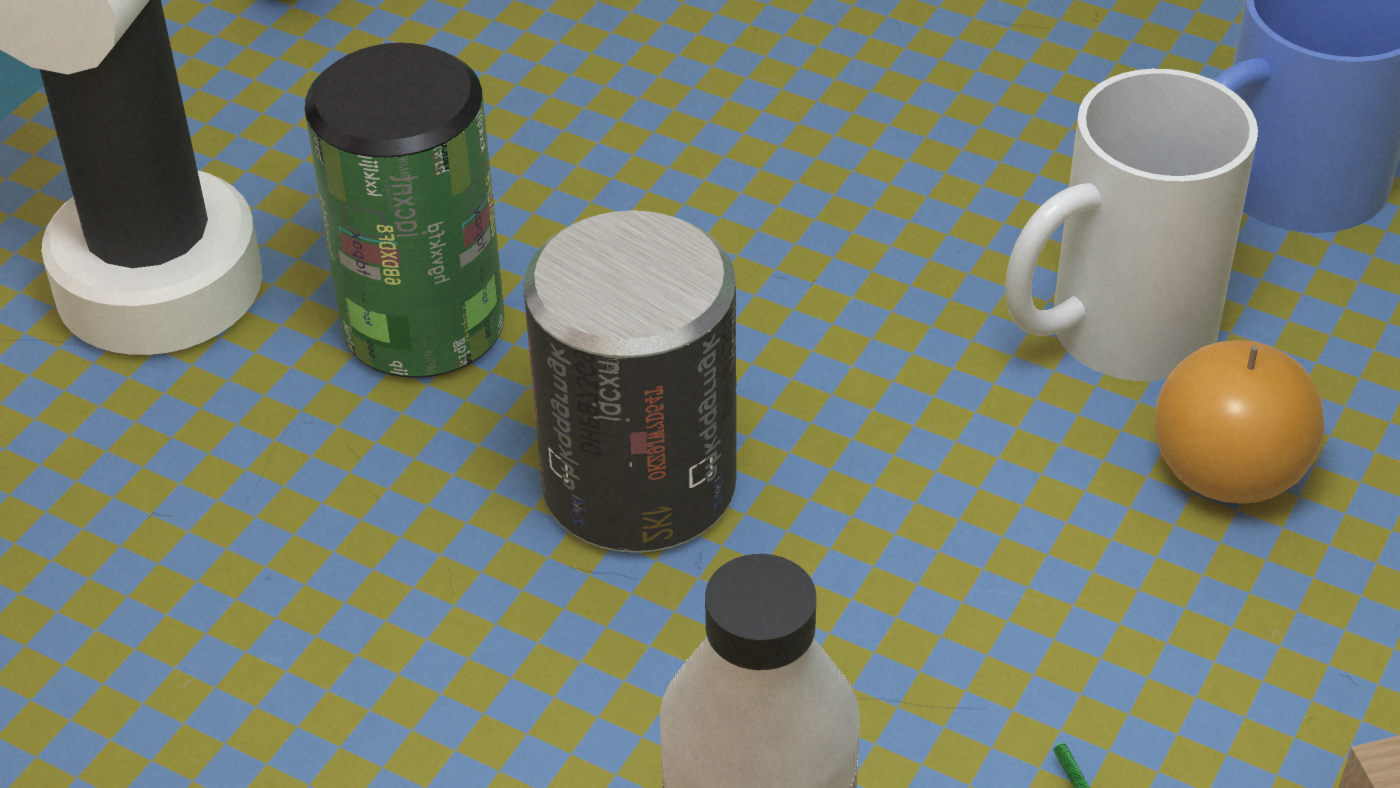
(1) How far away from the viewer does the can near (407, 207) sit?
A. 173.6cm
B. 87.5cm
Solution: B
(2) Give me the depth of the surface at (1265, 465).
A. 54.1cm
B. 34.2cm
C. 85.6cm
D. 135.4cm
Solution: C
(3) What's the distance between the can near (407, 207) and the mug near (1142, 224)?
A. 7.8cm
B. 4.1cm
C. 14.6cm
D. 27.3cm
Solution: D
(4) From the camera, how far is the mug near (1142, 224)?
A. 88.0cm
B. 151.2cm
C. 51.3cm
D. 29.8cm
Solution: A
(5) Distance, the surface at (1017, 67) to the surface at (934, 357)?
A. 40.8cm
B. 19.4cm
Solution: B
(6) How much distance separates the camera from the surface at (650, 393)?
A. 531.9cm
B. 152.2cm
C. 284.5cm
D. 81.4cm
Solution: D
